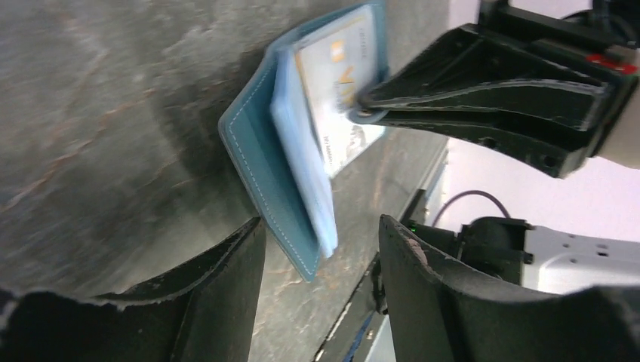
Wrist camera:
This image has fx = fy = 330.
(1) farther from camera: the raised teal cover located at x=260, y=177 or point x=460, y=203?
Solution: Point x=460, y=203.
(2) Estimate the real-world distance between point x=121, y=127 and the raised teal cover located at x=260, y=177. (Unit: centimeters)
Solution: 5.2 cm.
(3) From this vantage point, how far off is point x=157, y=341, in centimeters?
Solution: 5.5 cm.
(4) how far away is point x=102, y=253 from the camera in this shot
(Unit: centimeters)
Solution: 11.1 cm.
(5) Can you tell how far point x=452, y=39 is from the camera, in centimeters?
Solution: 20.8 cm.
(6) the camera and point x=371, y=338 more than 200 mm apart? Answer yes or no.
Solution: Yes.
